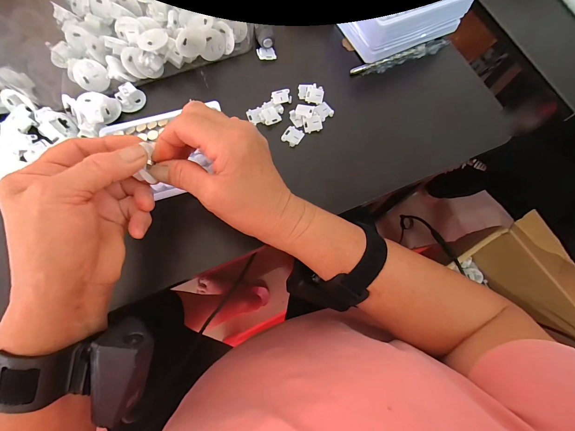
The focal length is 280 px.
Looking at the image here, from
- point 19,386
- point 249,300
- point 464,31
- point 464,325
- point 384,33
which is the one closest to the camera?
point 19,386

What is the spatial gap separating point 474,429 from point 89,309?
248 mm

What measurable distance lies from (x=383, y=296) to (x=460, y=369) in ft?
0.28

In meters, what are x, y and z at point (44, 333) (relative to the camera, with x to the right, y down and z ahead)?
(-0.150, 0.073, 0.172)

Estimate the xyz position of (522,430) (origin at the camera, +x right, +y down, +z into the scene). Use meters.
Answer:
(0.135, 0.123, 0.159)

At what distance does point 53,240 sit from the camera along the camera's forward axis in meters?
0.17

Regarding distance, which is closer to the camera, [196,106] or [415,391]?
[415,391]

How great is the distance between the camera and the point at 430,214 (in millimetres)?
1024

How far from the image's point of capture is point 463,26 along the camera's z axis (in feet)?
1.72

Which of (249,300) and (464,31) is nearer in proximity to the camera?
(464,31)

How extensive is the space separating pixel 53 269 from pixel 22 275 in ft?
0.06

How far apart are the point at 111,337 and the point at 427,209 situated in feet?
3.46

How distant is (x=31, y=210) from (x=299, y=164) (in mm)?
222

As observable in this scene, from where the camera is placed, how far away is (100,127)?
29.9cm

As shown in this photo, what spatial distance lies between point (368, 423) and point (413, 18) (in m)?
0.38

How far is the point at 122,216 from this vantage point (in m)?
0.24

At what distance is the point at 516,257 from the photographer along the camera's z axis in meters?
0.47

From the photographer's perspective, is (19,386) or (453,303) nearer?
(19,386)

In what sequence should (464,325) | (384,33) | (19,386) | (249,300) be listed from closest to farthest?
(19,386) → (464,325) → (384,33) → (249,300)

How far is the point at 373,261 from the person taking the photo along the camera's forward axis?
0.797ft

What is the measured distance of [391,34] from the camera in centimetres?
30.8

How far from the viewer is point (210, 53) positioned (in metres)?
0.33

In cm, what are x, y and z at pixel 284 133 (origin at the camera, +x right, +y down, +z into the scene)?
(-0.3, -9.1, 31.1)
